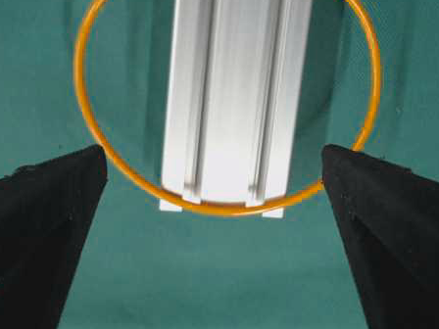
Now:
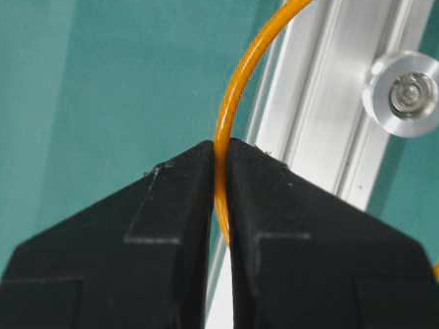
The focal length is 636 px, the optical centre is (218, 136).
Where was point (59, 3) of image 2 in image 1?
out of view
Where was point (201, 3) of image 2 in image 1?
out of view
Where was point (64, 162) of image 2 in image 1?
out of view
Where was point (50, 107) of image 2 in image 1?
out of view
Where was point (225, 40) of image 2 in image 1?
out of view
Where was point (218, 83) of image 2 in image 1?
out of view
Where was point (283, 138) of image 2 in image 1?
out of view
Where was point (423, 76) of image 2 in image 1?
out of view
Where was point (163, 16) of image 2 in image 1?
out of view
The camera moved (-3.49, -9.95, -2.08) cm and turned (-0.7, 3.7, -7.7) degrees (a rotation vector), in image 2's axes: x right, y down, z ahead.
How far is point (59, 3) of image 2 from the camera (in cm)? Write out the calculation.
In image 1: out of view, so can't triangulate
Depth by eye ≈ 28.3 cm
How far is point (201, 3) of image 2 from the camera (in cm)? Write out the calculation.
In image 1: out of view, so can't triangulate
Depth by eye ≈ 28.9 cm
